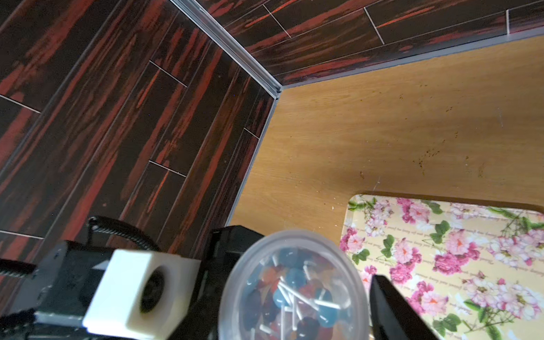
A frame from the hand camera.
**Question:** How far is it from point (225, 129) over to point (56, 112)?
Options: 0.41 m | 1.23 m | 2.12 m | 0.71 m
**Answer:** 0.41 m

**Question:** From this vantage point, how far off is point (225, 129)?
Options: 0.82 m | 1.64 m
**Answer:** 0.82 m

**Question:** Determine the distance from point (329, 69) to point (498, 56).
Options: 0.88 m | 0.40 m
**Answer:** 0.40 m

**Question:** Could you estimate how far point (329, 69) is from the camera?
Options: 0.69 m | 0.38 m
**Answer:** 0.69 m

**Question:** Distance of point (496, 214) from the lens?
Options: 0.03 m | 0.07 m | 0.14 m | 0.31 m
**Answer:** 0.31 m

